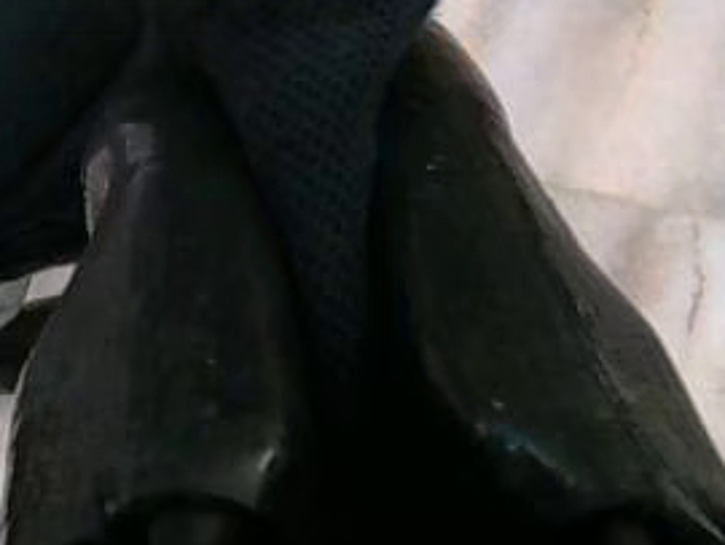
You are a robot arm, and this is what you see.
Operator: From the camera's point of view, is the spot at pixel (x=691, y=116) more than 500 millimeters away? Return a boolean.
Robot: true
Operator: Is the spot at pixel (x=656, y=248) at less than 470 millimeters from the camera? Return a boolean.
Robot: false
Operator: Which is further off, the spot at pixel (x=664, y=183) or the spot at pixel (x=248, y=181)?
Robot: the spot at pixel (x=664, y=183)
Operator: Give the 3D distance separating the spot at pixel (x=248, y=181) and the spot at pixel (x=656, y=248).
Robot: 912 millimeters
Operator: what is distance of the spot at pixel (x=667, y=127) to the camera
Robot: 979 millimeters
